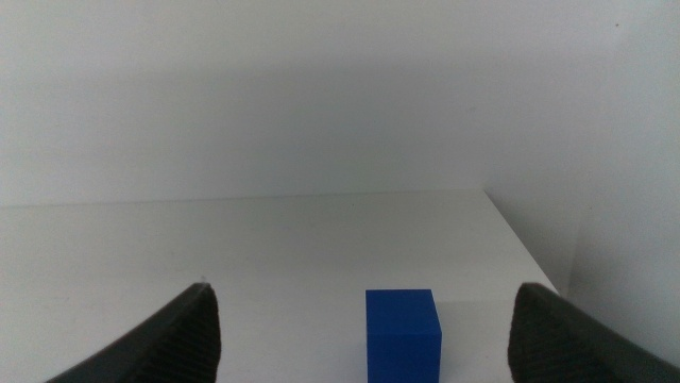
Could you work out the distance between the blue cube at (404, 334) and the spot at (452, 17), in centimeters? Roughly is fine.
About 41 cm
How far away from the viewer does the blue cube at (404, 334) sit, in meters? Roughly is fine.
About 0.32 m
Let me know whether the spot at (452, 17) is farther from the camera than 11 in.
Yep
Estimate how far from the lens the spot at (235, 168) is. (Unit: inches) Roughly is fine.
About 26 in
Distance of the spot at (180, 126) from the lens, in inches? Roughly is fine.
About 25 in
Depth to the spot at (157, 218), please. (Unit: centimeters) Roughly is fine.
About 62 cm
